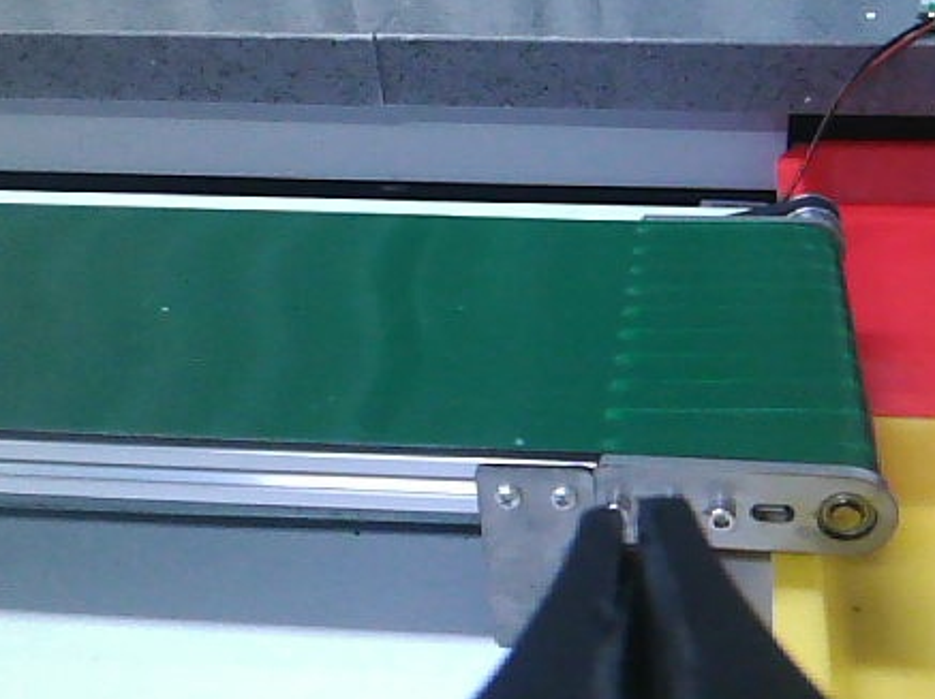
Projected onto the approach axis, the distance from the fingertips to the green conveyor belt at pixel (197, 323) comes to 23.2 centimetres.
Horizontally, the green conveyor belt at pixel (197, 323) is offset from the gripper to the left.
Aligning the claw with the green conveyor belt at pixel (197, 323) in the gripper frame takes 14.9 centimetres to the left and 6.2 centimetres down.
